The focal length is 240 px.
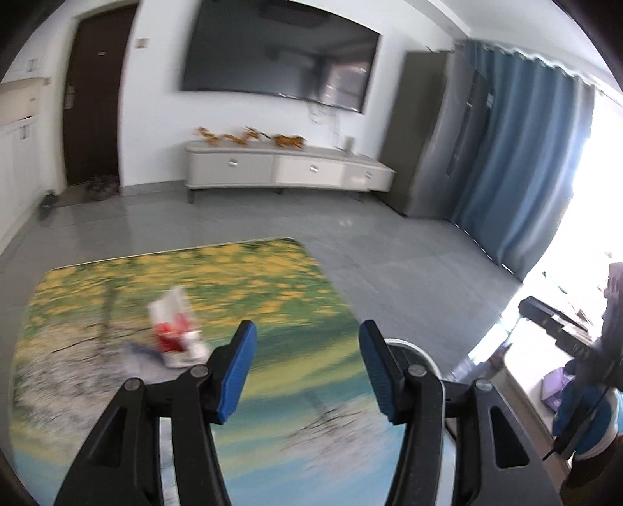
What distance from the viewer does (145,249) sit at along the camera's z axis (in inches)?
42.13

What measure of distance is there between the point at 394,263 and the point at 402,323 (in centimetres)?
51.1

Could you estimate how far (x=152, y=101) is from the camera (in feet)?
3.81

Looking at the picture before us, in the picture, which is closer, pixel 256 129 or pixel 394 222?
pixel 256 129

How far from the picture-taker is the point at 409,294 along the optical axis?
1.23 metres

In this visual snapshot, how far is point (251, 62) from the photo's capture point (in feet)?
4.10

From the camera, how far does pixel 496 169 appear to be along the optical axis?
1756mm

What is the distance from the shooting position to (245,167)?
1.56 m

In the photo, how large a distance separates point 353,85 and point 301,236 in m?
1.48

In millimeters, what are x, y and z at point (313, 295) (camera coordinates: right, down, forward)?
(9, 56, 398)

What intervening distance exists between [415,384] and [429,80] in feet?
8.02

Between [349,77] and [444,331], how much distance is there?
6.758 ft

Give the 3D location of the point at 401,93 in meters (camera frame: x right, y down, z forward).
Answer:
(0.928, -1.675, 1.810)

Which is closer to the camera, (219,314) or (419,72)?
(219,314)

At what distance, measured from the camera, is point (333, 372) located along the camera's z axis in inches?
11.29

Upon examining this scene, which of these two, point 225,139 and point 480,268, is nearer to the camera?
point 225,139

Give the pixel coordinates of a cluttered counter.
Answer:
(545, 350)

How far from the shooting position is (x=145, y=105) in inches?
45.49
